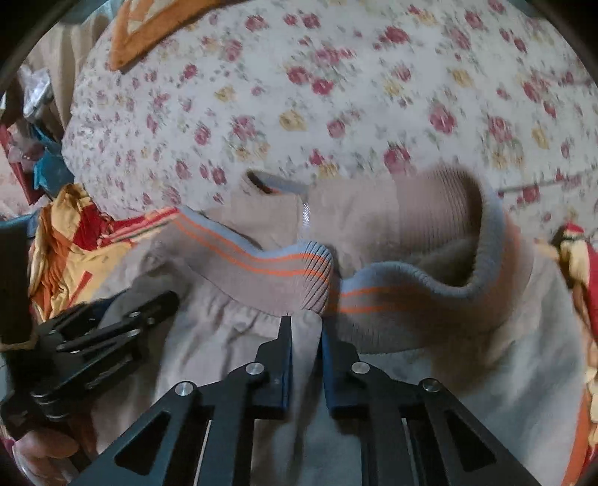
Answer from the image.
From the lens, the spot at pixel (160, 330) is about 0.141 metres away.
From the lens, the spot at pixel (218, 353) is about 0.125 metres away.
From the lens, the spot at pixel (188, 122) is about 0.230 metres away.
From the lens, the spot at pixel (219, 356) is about 0.123 metres away.
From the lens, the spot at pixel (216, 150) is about 0.231 metres away.
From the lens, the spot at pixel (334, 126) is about 0.182 metres away.
